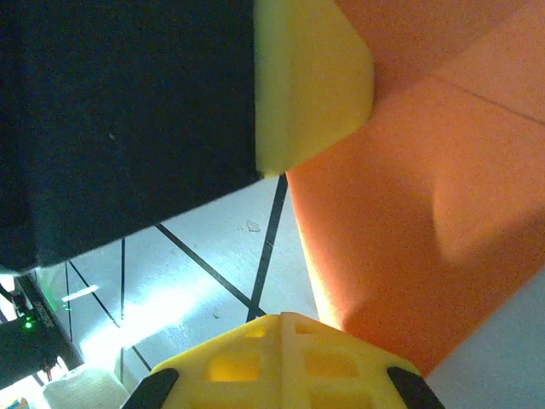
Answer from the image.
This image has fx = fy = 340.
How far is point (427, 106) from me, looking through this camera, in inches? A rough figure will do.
3 in, roughly.
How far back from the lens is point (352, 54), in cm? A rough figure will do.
The depth is 7 cm.
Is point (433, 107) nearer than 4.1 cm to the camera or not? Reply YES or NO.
NO
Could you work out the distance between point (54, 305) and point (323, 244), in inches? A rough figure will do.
Approximately 14 in.
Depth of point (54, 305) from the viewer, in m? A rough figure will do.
0.34 m from the camera.
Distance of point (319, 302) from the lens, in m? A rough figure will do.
Somewhere near 0.10 m.
